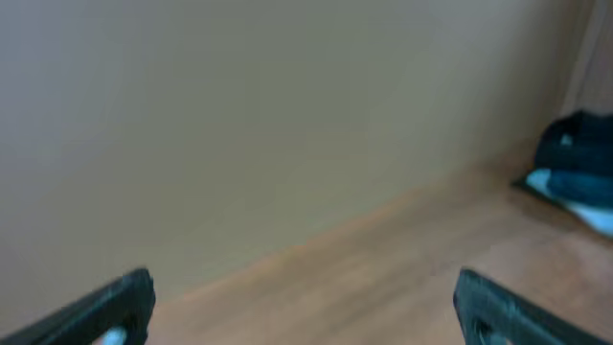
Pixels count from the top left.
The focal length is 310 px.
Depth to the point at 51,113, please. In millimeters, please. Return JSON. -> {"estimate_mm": 416}
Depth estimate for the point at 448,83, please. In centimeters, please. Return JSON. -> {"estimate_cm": 69.4}
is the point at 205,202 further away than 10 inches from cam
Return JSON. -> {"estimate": true}
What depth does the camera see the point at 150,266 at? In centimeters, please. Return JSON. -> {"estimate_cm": 56.7}
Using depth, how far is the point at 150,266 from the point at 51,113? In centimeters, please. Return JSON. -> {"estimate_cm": 30.0}
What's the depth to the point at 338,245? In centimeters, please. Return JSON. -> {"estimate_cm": 64.2}
